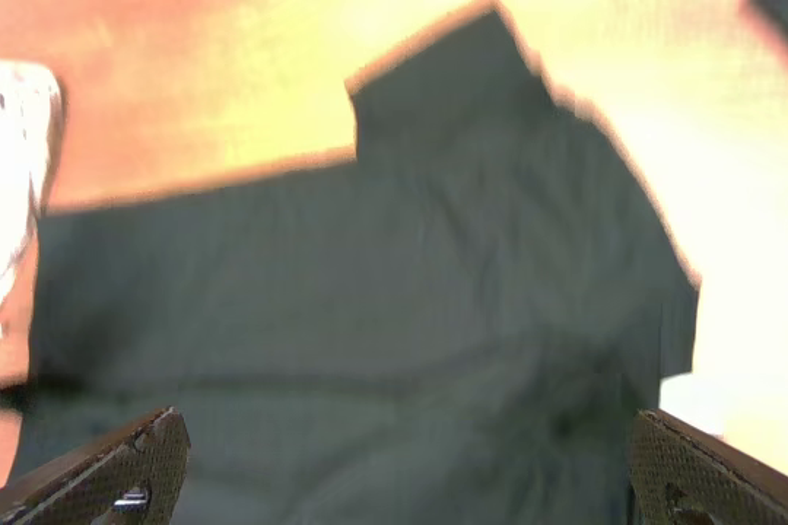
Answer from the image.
Give the straight-line distance between the black fabric @ (403,315) and the tool tip. (in metres) Roughly is fine.
0.30
